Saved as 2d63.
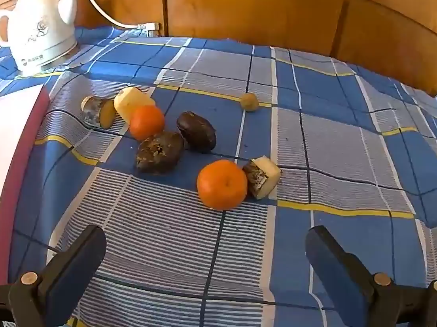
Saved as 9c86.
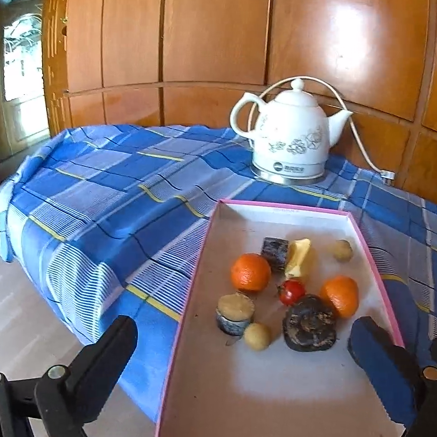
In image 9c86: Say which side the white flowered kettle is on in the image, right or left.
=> right
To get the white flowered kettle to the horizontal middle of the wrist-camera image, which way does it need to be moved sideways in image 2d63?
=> right
